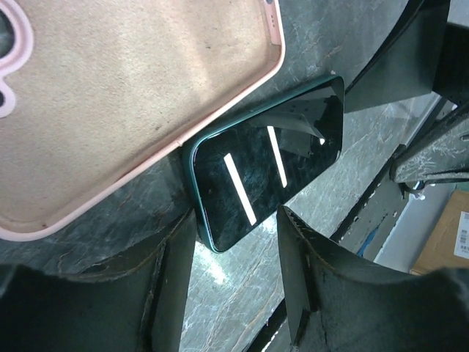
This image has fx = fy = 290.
[INFO] tool tip to the soft pink silicone phone case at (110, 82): 8 cm
